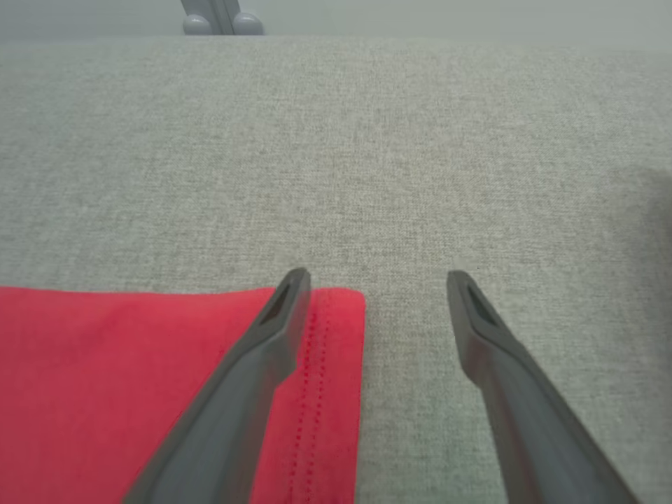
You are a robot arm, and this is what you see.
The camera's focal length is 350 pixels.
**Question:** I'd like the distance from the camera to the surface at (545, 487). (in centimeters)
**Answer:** 5.5 centimeters

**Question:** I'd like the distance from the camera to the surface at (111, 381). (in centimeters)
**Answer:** 11.3 centimeters

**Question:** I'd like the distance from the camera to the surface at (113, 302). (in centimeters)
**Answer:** 12.5 centimeters

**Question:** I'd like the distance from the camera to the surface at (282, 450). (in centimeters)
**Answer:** 10.2 centimeters

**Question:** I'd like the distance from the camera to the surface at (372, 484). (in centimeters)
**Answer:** 9.8 centimeters

